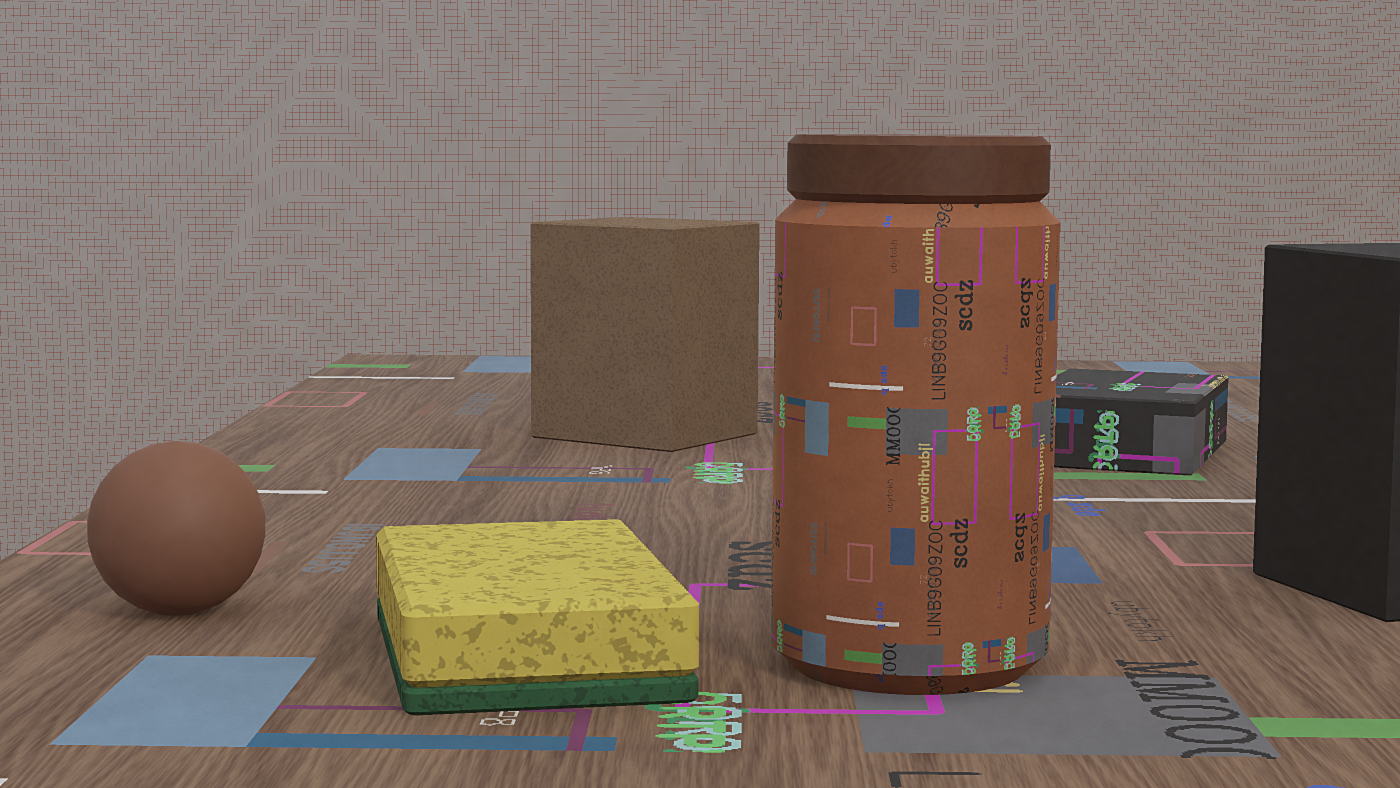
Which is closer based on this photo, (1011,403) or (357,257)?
(1011,403)

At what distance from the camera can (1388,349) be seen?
1.925ft

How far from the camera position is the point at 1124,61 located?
4176 mm

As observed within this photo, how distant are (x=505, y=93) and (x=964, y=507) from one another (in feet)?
11.271

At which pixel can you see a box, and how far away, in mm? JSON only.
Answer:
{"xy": [644, 331], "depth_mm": 886}

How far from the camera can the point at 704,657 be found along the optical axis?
0.550 meters

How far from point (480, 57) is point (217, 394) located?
0.728 m

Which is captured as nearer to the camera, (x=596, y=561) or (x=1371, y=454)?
(x=596, y=561)

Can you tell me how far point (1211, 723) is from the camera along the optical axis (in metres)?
0.493

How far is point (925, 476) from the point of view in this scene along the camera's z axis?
19.80 inches

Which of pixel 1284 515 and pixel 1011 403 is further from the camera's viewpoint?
pixel 1284 515

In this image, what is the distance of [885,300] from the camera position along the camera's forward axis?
0.499 metres

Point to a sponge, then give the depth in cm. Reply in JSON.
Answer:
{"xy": [532, 618], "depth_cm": 49.6}

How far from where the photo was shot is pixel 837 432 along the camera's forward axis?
508 millimetres

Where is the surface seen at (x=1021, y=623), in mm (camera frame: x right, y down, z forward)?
(74, 53, 517)

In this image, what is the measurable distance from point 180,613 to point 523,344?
3357 millimetres

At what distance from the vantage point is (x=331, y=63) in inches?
149.18

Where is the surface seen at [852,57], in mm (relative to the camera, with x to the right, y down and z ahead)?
(274, -604, 4033)

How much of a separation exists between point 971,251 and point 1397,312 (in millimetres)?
148
